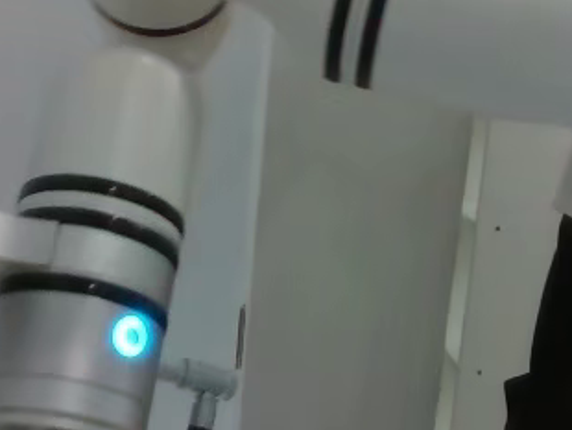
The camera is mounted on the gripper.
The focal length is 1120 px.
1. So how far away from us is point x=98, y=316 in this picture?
About 0.418 m from the camera.
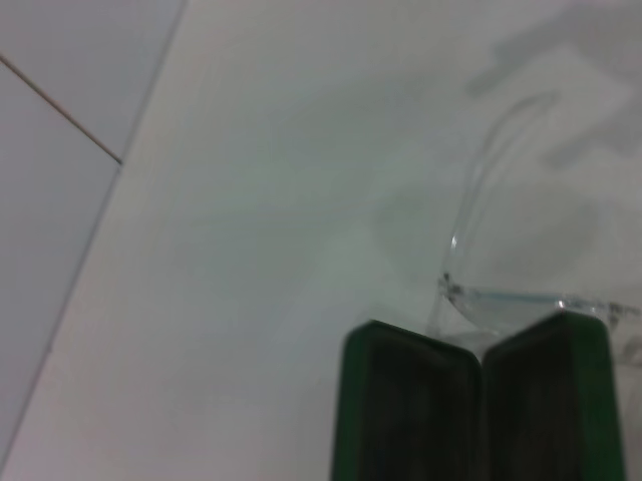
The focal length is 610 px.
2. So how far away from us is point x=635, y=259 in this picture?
About 0.269 m from the camera.
